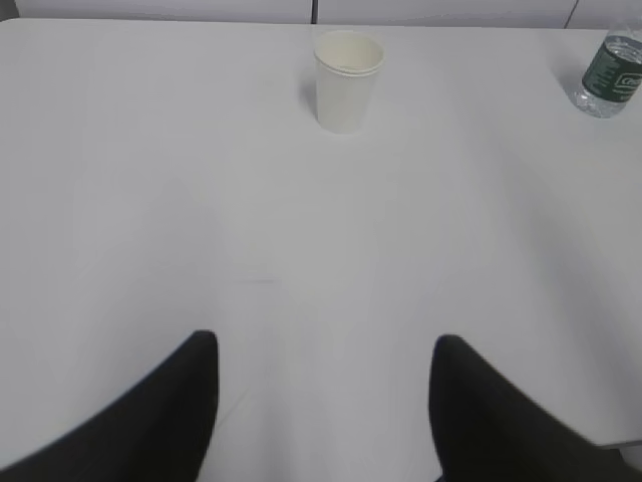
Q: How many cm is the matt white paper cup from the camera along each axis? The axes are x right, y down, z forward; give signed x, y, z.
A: (2.9, -17.8, 52.8)
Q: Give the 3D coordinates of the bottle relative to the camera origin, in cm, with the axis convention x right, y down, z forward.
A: (32.6, -16.2, 55.7)
